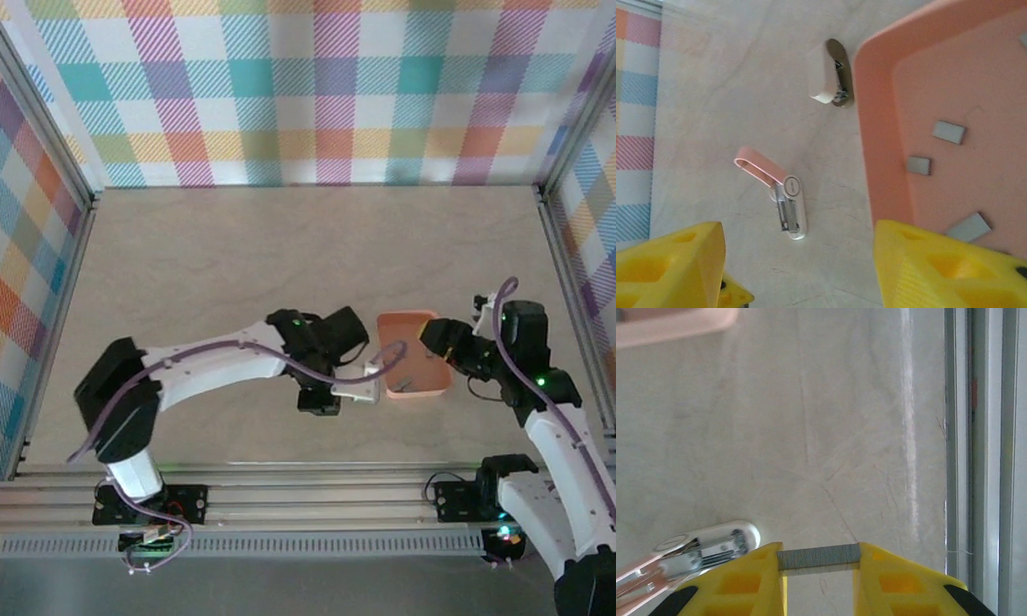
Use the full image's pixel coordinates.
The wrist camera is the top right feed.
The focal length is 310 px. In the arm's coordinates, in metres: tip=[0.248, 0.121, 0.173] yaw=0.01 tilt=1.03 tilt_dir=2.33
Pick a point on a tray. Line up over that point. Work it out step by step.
Tray: pixel (891, 81)
Going straight down, the gripper lands at: (988, 209)
Error right in the picture ~ -0.060 m
Error up in the picture ~ 0.102 m
Picture right, in the arm's axes = (cos(yaw), sin(yaw)) = (cos(0.01), sin(0.01)) = (1.000, 0.010)
Picture up, in the arm's axes = (-sin(yaw), cos(yaw)) = (-0.010, 1.000)
Move = error right * picture right + error up * picture up = -0.060 * (1.000, 0.010) + 0.102 * (-0.010, 1.000) = (-0.061, 0.101) m
Goal = tip + move = (0.248, 0.121) + (-0.061, 0.101) = (0.187, 0.222) m
Length of the move = sqrt((-0.061)**2 + 0.101**2) = 0.118 m
Already lined up (within 0.02 m)? 0.118 >= 0.02, so no
